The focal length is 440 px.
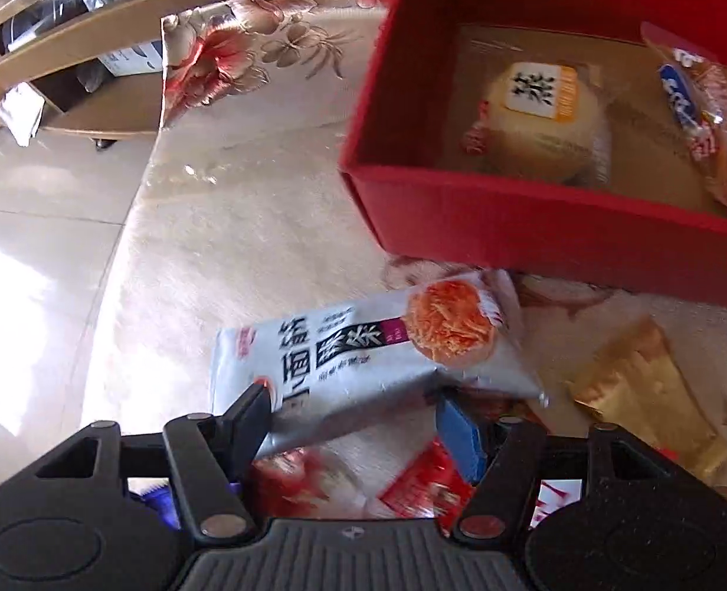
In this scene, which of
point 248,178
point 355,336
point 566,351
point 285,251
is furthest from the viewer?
point 248,178

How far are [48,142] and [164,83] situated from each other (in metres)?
0.769

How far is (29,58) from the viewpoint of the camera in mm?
377

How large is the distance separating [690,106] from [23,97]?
909mm

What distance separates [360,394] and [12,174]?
45.64 inches

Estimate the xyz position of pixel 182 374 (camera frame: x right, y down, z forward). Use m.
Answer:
(-0.091, 0.040, 0.205)

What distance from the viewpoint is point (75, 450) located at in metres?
0.069

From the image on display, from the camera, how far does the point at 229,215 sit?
22.8 centimetres

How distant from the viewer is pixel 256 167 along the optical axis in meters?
0.235

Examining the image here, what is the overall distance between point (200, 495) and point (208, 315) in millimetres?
160

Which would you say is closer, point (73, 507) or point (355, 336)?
point (73, 507)

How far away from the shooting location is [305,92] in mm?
247

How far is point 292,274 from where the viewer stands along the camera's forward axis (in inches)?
8.18

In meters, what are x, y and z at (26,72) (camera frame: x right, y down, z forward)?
(-0.458, -0.305, 0.410)

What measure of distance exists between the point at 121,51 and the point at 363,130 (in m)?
0.566

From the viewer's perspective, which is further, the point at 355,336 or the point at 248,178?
the point at 248,178

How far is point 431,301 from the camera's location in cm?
14.7

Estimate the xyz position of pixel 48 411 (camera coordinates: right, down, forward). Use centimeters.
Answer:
(-50.4, 18.7, 55.5)

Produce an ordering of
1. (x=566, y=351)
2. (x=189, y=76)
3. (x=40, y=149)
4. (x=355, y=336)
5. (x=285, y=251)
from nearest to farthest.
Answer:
(x=355, y=336)
(x=566, y=351)
(x=285, y=251)
(x=189, y=76)
(x=40, y=149)

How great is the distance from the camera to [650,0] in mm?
171

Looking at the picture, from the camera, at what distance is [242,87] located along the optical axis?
26.2 cm

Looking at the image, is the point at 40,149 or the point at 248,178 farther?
the point at 40,149
